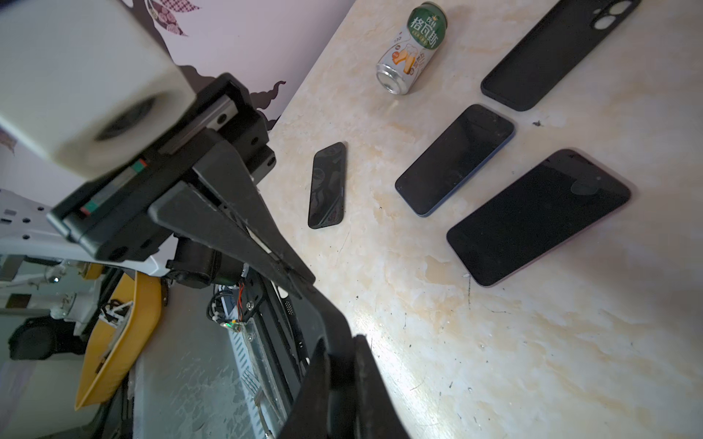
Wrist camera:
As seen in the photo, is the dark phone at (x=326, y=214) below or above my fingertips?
above
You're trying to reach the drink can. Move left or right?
right
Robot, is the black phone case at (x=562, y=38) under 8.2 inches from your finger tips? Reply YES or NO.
NO
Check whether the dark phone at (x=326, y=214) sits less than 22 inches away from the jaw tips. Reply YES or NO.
YES
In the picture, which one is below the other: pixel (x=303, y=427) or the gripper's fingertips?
pixel (x=303, y=427)
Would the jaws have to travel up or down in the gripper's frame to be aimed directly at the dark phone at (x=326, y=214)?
down
